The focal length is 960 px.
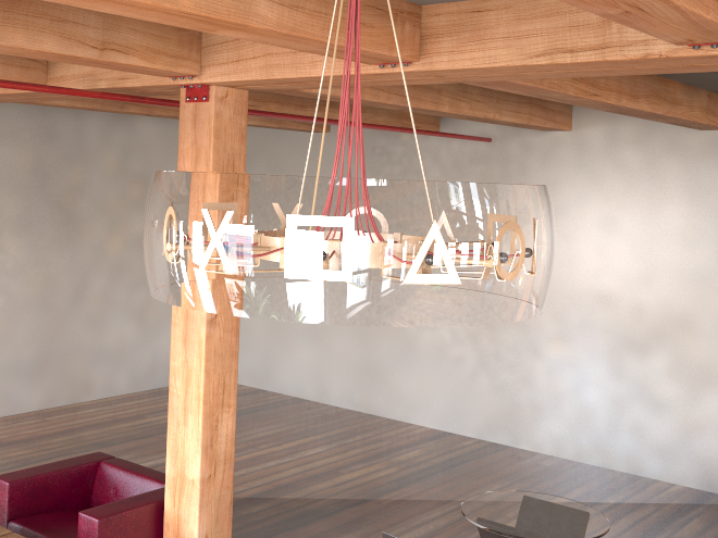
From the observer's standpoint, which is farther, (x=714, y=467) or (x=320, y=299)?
(x=714, y=467)

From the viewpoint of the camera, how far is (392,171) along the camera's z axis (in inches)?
416

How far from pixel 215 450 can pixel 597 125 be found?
5216 mm

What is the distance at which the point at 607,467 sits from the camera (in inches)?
367

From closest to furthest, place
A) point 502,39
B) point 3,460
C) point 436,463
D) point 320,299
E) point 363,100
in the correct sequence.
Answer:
point 320,299 < point 502,39 < point 363,100 < point 3,460 < point 436,463

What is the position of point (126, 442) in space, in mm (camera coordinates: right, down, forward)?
(-2207, 1648, 9206)

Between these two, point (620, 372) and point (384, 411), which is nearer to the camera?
point (620, 372)

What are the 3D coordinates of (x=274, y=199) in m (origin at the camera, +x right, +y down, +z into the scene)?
(-0.14, -0.11, 1.56)

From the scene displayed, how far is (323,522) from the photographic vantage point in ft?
24.4

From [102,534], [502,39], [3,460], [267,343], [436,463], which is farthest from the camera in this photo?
[267,343]

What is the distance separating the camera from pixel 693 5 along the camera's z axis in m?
3.04

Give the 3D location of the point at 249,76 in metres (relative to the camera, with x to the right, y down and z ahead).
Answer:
(-0.59, -1.04, 5.12)

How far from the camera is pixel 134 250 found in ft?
36.4

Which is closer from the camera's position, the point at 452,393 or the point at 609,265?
the point at 609,265

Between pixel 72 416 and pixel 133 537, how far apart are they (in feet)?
15.2

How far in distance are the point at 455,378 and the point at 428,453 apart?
1.05m

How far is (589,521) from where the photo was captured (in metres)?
5.01

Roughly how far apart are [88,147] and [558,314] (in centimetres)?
528

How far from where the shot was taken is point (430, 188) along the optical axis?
1.57 m

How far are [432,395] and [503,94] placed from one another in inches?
142

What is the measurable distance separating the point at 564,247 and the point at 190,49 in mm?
5189

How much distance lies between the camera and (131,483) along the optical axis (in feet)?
20.8

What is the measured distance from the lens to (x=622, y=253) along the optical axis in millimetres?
9114
